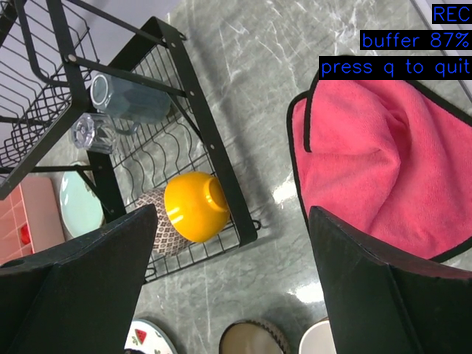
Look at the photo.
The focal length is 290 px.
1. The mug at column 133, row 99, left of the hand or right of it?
I'm going with left.
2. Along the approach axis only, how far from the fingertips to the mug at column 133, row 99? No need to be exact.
Roughly 31 centimetres.
